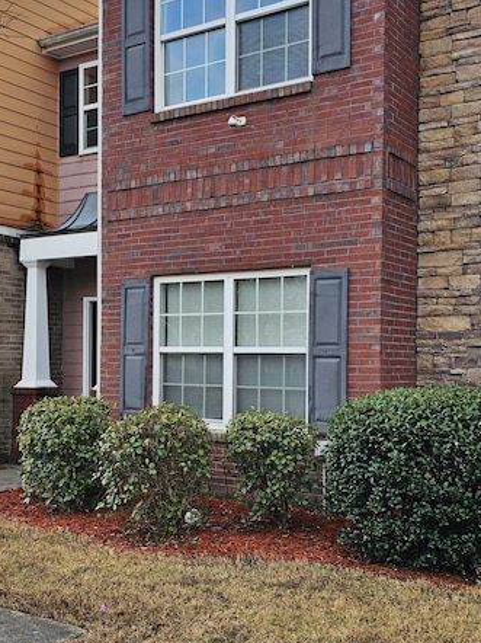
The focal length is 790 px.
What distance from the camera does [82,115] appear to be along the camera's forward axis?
12320 mm

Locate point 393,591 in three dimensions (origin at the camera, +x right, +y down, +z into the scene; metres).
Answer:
(1.01, 1.80, 5.27)

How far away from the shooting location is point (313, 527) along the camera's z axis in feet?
23.6

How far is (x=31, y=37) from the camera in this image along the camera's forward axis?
12.2 meters

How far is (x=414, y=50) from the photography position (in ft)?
26.6

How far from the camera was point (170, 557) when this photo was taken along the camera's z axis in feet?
20.2

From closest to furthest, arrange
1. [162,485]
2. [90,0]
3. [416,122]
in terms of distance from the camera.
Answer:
[162,485]
[416,122]
[90,0]

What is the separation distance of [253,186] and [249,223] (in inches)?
14.8

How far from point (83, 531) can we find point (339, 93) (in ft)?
15.7

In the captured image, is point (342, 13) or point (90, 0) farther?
point (90, 0)

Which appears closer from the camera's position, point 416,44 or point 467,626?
point 467,626

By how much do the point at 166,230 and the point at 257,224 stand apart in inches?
46.7

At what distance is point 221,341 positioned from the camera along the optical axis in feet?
27.6

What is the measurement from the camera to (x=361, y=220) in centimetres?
755

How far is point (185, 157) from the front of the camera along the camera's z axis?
28.6 ft

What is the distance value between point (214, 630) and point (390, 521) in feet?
6.36

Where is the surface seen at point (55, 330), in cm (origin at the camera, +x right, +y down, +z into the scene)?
(-287, 15, 1215)

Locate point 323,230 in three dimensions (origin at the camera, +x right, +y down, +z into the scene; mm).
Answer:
(803, -883, 7788)

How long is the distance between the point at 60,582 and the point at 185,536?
162 cm

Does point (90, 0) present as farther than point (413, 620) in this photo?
Yes

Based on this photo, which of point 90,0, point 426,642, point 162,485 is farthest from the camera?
point 90,0

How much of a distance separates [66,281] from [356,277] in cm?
614

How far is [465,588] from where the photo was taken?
5394 millimetres
